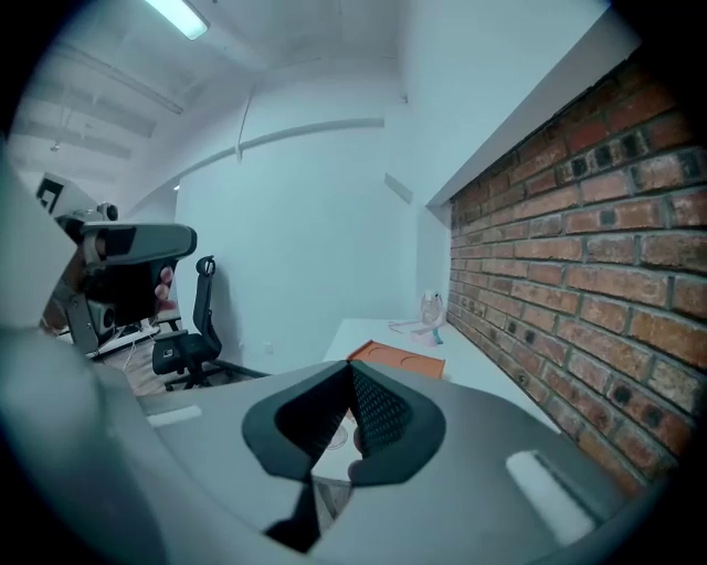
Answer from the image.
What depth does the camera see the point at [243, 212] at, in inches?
45.8
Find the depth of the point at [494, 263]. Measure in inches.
19.5
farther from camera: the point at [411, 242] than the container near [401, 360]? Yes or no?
yes
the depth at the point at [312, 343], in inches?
47.2
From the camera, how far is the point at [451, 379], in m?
0.418
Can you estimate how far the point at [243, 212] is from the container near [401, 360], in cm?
148.4
